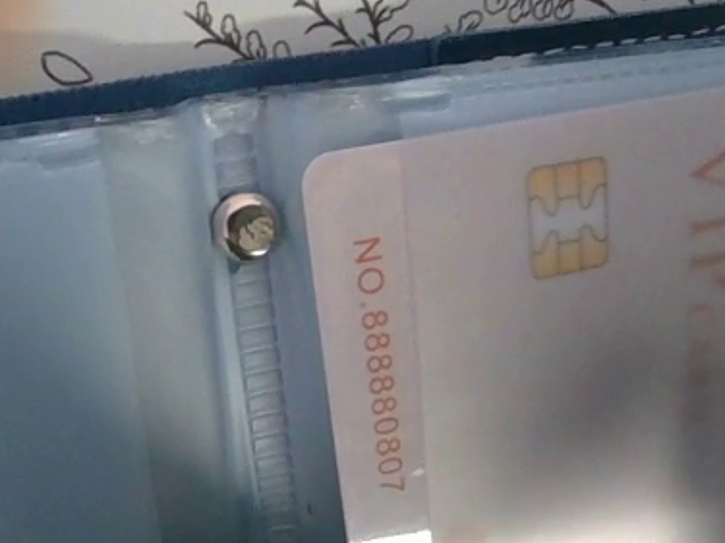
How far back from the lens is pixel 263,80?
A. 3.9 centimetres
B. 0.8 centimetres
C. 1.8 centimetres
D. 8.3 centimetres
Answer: D
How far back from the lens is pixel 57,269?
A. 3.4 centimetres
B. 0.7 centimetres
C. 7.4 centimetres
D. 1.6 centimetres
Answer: C
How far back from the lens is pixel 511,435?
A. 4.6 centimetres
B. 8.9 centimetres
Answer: B
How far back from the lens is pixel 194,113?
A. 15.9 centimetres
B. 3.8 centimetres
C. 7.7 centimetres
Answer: C
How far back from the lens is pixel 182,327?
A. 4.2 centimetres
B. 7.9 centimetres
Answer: B
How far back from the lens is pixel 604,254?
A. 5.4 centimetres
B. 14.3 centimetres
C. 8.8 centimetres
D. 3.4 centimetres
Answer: C
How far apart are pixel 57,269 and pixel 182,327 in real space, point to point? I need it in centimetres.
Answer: 1.3 centimetres
